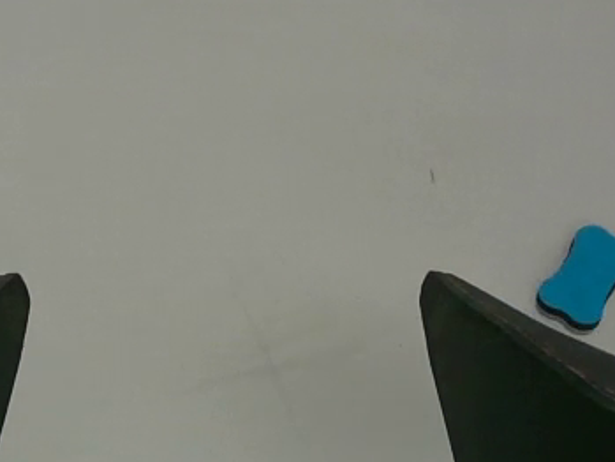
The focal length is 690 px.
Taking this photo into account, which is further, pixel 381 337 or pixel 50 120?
pixel 50 120

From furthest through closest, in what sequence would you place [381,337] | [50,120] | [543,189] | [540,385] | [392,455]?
1. [50,120]
2. [543,189]
3. [381,337]
4. [392,455]
5. [540,385]

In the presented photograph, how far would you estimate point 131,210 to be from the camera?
0.56 metres

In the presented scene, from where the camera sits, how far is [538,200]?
52.5 cm

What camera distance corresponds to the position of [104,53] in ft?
2.19

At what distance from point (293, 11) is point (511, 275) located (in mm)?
341

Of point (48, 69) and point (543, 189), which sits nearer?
point (543, 189)

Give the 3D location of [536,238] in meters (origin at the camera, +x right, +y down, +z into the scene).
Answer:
(0.160, 0.005, 0.507)

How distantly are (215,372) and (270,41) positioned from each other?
0.33 m

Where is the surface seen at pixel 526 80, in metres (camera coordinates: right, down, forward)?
(0.180, -0.126, 0.591)

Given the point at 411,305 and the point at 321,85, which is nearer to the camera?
the point at 411,305

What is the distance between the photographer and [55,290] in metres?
0.52

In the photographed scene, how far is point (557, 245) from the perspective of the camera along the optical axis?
0.50 m

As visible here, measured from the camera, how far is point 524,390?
10.5 centimetres

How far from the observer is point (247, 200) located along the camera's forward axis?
0.55 metres

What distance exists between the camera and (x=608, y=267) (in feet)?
1.55

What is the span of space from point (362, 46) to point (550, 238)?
0.25 metres

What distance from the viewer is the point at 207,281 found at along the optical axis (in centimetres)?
51.4

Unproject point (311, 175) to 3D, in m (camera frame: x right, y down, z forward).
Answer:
(0.002, -0.045, 0.559)

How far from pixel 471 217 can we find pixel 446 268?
0.157 ft

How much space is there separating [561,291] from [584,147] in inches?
5.52

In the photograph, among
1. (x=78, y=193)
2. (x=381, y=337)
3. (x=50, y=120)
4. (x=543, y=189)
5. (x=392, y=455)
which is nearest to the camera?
(x=392, y=455)

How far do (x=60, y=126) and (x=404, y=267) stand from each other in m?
0.34
